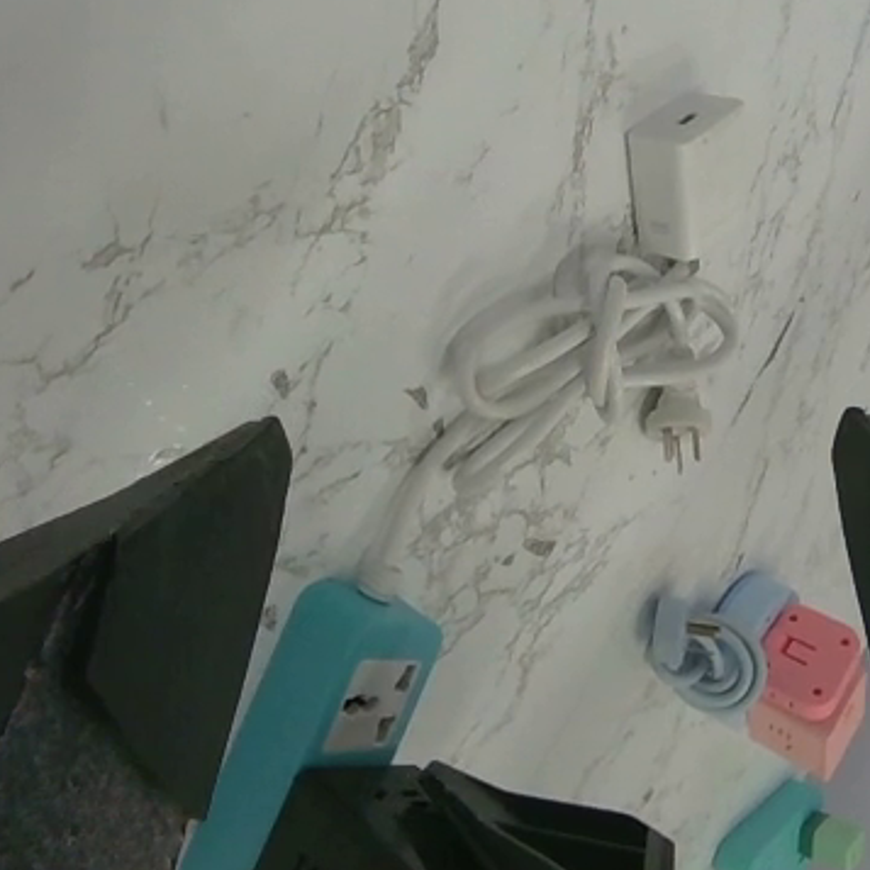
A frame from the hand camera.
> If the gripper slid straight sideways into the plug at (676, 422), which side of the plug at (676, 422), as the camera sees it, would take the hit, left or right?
Left.
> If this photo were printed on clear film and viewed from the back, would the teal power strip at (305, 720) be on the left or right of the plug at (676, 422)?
Right.
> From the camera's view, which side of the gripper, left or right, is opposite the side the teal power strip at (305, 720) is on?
Right.
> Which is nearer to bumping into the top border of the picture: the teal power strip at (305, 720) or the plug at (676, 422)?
The plug.
